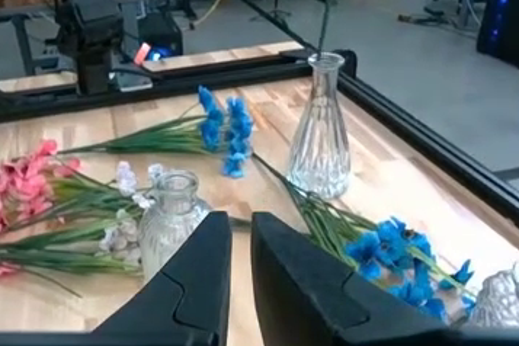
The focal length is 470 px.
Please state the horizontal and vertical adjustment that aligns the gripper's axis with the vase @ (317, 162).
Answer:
9.8 cm to the right and 10.4 cm down
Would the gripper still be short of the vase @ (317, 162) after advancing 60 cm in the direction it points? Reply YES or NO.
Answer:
NO
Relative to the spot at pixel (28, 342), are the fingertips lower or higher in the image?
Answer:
higher
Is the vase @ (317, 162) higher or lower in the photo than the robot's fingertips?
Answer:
higher
